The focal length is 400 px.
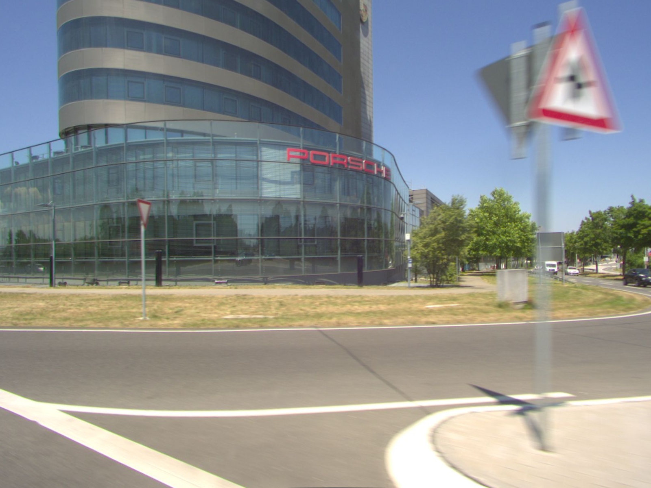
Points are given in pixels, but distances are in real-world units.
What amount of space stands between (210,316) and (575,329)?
9105 mm

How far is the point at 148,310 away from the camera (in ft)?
37.0

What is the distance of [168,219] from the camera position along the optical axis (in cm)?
2312

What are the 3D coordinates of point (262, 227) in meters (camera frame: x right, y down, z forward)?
(-3.70, -0.96, 23.54)

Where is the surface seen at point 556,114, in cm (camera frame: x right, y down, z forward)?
(137, -74, 235)

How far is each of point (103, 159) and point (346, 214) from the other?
15472 millimetres

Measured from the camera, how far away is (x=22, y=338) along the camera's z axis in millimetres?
7498

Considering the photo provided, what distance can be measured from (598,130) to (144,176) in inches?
971

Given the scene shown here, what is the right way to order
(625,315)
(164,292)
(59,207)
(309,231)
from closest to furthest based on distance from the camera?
(625,315)
(164,292)
(309,231)
(59,207)

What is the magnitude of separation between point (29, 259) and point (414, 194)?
54063 mm

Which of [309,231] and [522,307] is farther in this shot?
[309,231]

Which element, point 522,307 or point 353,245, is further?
point 353,245

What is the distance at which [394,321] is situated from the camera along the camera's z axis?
1020cm

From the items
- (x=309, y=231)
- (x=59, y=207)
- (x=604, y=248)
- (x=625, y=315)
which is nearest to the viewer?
(x=625, y=315)

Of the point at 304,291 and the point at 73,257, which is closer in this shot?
the point at 304,291

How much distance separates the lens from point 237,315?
11.0 m

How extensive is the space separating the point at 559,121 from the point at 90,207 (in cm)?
2903

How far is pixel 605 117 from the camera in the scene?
2.65 m

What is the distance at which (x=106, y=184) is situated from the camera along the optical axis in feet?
80.8

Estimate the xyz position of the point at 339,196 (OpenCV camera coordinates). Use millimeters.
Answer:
(890, -2956, 25678)

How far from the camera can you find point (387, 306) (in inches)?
505

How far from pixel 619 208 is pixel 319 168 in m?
59.8

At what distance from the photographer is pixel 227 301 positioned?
1360cm
